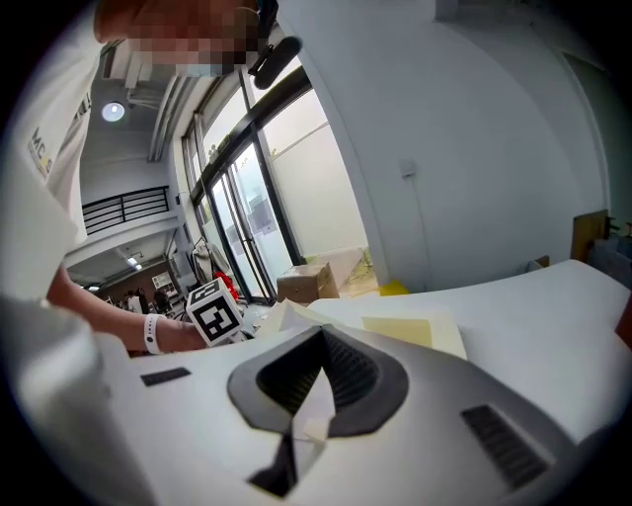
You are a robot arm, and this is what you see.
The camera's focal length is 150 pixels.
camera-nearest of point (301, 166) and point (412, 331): Point (412, 331).
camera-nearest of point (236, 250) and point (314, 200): Point (314, 200).
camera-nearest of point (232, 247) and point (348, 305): Point (348, 305).
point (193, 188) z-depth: 2.77 m.
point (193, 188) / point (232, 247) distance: 2.04 m.
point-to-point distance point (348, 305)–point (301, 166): 1.38 m.
